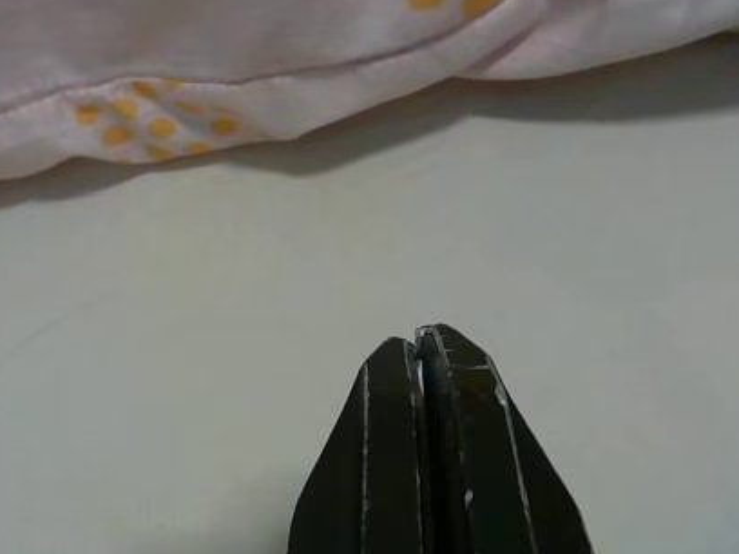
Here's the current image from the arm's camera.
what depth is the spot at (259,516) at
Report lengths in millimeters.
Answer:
181 mm
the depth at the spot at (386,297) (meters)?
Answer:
0.196 m
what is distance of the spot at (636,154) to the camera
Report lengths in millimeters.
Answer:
195 mm
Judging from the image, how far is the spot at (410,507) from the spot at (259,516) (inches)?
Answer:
4.8 in
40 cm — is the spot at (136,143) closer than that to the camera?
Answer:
yes
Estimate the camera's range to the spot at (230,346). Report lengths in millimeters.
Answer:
200 mm
